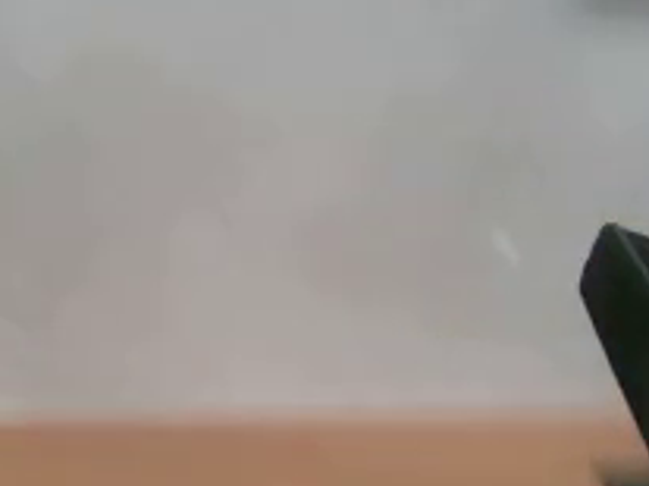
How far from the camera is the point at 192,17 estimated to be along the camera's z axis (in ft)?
1.901

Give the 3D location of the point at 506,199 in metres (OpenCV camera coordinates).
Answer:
(0.118, -0.028, 0.724)

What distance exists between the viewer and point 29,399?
677 millimetres

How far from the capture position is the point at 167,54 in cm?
58.6

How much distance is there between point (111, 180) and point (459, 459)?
34.1 centimetres

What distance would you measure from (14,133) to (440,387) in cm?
39.4

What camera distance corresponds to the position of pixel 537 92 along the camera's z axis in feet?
2.235

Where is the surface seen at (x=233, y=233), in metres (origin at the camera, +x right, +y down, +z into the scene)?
(-0.061, -0.006, 0.664)

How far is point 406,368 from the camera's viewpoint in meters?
0.787

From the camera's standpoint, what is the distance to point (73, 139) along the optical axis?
594mm

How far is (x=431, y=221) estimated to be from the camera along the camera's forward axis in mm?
713

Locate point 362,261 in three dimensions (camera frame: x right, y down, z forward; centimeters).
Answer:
(2.3, 1.3, 71.3)

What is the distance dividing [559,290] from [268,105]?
287mm

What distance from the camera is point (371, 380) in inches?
30.78

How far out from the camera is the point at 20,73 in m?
0.563
